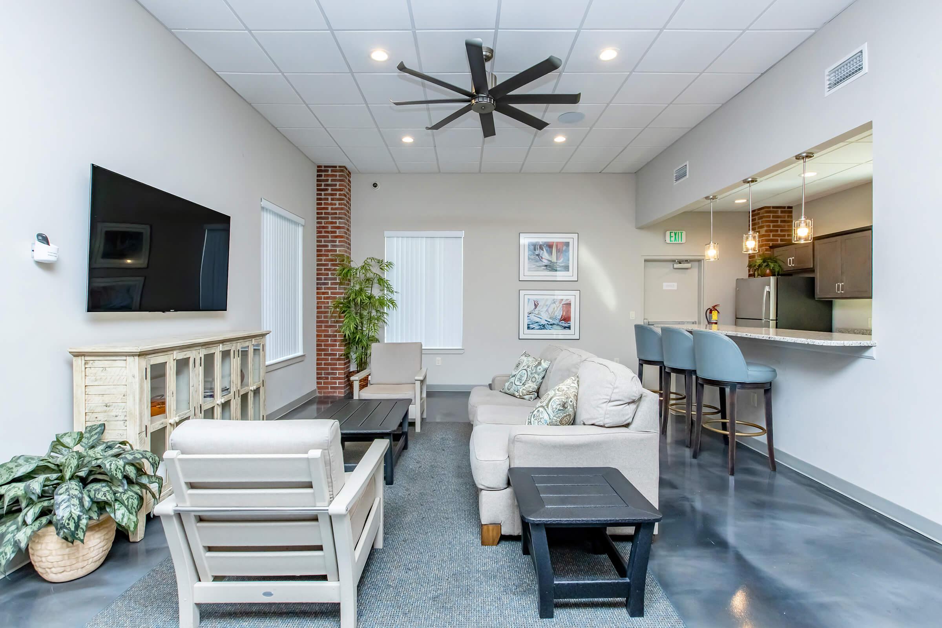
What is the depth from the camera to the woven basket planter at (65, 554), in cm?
190.3
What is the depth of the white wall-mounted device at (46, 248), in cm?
210.4
